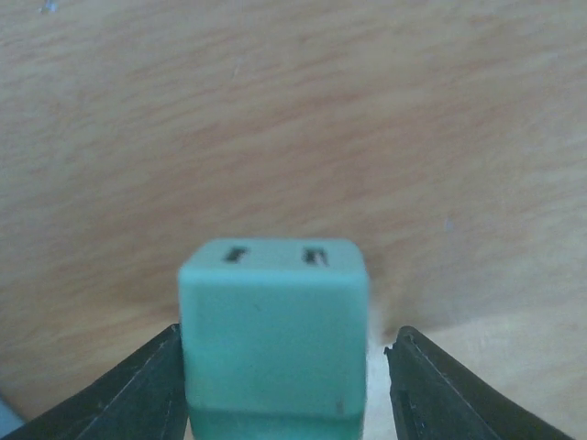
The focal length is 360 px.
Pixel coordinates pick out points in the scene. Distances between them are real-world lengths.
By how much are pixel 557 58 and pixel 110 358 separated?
143mm

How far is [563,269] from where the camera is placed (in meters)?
0.092

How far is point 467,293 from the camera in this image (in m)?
0.096

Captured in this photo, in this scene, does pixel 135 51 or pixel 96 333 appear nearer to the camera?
pixel 135 51

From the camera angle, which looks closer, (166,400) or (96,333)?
(166,400)

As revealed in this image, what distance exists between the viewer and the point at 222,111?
0.088m

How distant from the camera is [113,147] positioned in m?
0.092

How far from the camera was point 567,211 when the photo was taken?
0.088 metres

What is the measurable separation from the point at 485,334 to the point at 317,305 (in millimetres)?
57

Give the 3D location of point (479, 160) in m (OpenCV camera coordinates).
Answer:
(0.046, -0.014, 0.087)

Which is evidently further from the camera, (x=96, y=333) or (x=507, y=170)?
(x=96, y=333)

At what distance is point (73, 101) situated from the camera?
0.090 m

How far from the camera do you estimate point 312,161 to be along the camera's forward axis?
0.090 metres

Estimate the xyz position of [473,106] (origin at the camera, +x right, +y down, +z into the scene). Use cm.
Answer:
(4.3, -2.6, 8.4)

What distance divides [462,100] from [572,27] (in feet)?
0.086

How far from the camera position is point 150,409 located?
0.070 m

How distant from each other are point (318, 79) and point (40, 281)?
0.097 m

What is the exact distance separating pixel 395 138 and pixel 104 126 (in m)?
0.073

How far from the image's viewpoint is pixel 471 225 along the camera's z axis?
0.299 feet

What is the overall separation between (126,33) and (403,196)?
78 mm

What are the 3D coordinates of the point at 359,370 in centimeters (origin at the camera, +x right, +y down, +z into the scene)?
(1.4, 3.2, 7.5)
